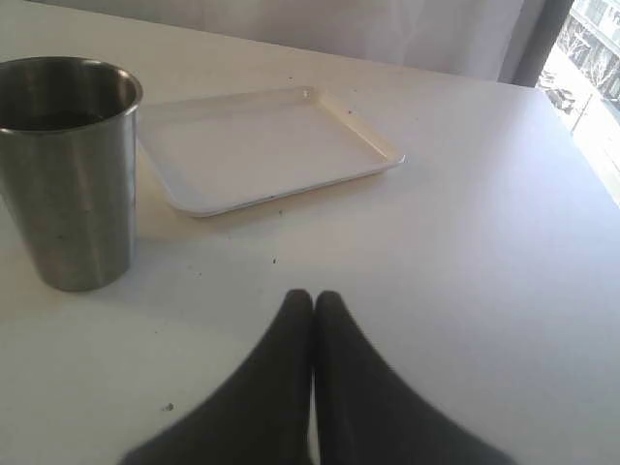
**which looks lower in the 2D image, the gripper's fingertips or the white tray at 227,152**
the gripper's fingertips

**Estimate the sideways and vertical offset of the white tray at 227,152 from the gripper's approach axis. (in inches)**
left: 3.0 / down: 1.3

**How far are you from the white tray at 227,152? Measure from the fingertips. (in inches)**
14.1

